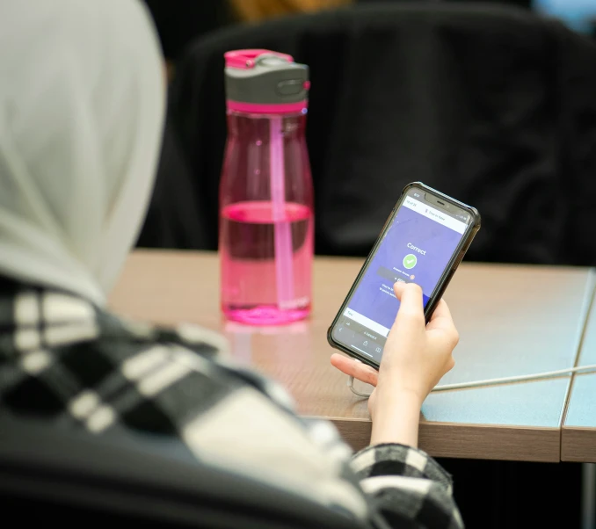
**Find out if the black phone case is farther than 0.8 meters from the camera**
yes

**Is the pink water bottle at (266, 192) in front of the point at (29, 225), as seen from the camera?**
no

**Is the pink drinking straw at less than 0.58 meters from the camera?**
no

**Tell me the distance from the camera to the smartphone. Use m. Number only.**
1.25

